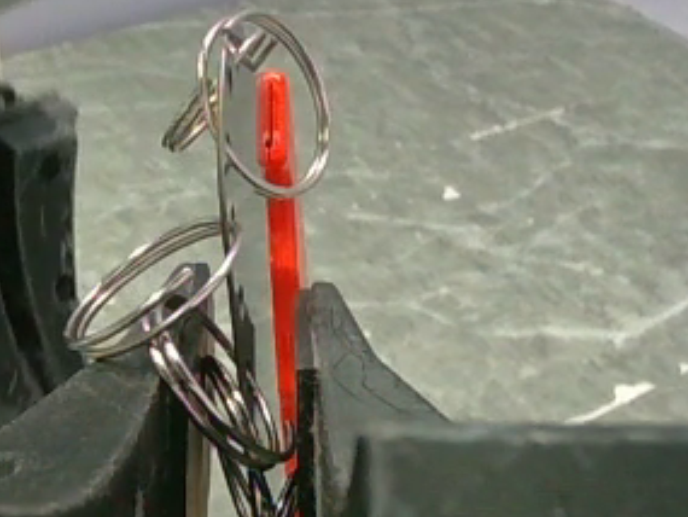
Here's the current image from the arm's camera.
Question: Between the spot at (165, 498) and the spot at (662, 409), how far is it?
(A) 7.7 inches (B) 16.9 inches
Answer: (B) 16.9 inches

Question: Which one is less deep in the scene, the spot at (681, 146) or the spot at (662, 409)?
(A) the spot at (681, 146) (B) the spot at (662, 409)
Answer: (B) the spot at (662, 409)

Question: Distance of the spot at (546, 3) from the lens?
(A) 121.3 inches (B) 16.3 inches (C) 62.2 inches (D) 31.9 inches
Answer: (D) 31.9 inches

